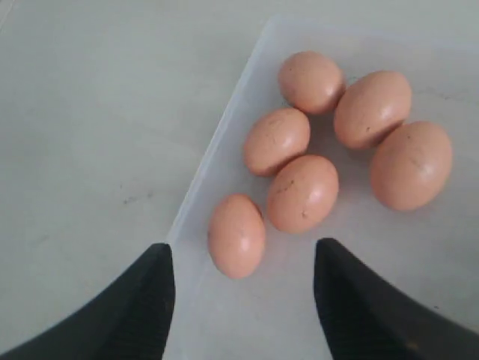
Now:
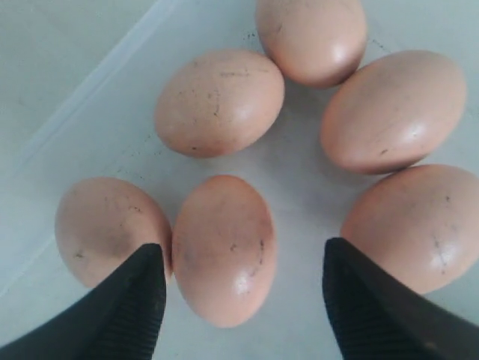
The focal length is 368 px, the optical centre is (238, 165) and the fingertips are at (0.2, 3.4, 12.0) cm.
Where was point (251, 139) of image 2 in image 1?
[299, 151]
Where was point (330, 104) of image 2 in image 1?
[334, 118]
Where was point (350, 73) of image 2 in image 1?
[339, 97]
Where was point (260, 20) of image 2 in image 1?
[283, 92]
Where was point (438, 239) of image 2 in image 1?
[414, 159]
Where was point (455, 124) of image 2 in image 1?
[407, 100]
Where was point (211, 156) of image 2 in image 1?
[278, 170]
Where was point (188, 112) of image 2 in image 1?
[258, 149]
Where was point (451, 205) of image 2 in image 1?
[412, 139]
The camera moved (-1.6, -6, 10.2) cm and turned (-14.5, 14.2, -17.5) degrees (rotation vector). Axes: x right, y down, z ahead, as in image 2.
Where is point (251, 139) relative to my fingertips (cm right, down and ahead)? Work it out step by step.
Same point in image 1: (299, 151)
Lens distortion: small
Without the rotation = (299, 151) rotated by (14.5, -14.2, 17.5) degrees = (225, 62)
Parallax in y = 62 - 139 = -77 px
Pixels from centre = 62 - 165 = -103 px
Depth = (focal length * move down - pixels from centre * move ahead) / parallax = (368 * (-6) - (-103) * 10.2) / (-77) = (-2208 - (-1050.6)) / (-77) = -1157.4 / (-77) = 15.0 cm
Right of the camera = (x - centre x) * depth / focal length = (251 - 238) * 15.0 / 368 = 0.5 cm
Down from the camera = (y - centre y) * depth / focal length = (139 - 165) * 15.0 / 368 = -1.1 cm
From the fingertips = (right, down, depth) - fingertips = (0.5, -1.1, 15.0) - (0.2, 3.4, 12.0) = (0.3, -4.5, 3.0) cm
Between the fingers? no
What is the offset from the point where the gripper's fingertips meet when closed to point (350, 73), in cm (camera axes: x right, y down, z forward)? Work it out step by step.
Same point in image 1: (339, 97)
Lens distortion: small
Without the rotation = (339, 97) rotated by (14.5, -14.2, 17.5) degrees = (281, 22)
Parallax in x = 281 - 350 = -69 px
Pixels from centre = 281 - 238 = 43 px
Depth = (focal length * move right - pixels from centre * move ahead) / parallax = (368 * (-1.6) - 43 * 10.2) / (-69) = (-588.8 - 438.6) / (-69) = -1027.4 / (-69) = 14.9 cm
Right of the camera = (x - centre x) * depth / focal length = (350 - 238) * 14.9 / 368 = 4.5 cm
Down from the camera = (y - centre y) * depth / focal length = (73 - 165) * 14.9 / 368 = -3.7 cm
From the fingertips = (right, down, depth) - fingertips = (4.5, -3.7, 14.9) - (0.2, 3.4, 12.0) = (4.3, -7.1, 2.9) cm
Between the fingers? no
